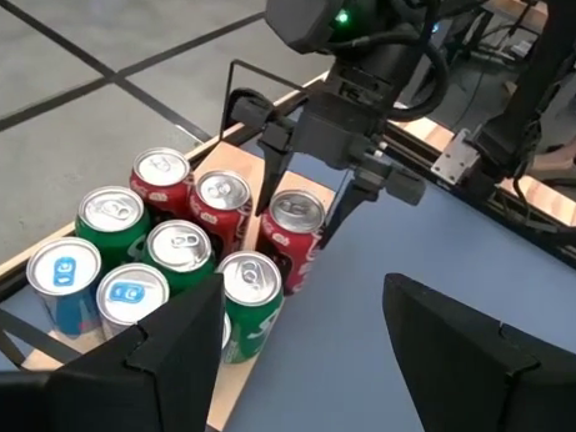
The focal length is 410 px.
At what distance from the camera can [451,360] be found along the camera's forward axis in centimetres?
7.6

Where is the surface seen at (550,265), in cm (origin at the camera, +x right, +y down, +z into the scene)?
(43.0, 8.1, 68.1)

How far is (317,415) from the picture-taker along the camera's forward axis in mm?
448

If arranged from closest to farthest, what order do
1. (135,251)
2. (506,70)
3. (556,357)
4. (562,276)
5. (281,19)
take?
(556,357) < (281,19) < (135,251) < (562,276) < (506,70)

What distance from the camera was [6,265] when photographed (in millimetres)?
454

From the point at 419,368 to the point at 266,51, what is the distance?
2599mm

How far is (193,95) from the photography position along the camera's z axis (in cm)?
206.1

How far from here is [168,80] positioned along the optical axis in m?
2.095

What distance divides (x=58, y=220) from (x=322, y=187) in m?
1.218

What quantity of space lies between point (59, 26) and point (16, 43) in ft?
0.866

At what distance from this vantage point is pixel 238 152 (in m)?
0.626

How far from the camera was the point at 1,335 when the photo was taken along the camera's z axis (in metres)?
0.320

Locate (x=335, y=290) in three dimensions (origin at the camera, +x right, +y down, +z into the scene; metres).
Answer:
(0.064, 0.102, 0.558)

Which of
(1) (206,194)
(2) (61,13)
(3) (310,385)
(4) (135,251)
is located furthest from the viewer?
(2) (61,13)

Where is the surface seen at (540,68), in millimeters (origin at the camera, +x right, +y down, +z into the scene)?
(324, -190, 535)

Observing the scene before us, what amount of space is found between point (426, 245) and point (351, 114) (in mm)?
379

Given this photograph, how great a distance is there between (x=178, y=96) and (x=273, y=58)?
2.330 ft

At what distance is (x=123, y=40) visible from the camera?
2.238 meters

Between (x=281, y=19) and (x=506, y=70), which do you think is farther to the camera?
(x=506, y=70)

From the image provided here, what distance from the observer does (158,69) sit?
2.140 m

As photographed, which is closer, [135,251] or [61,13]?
[135,251]

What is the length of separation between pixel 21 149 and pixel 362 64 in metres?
1.739

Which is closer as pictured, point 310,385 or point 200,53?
point 310,385
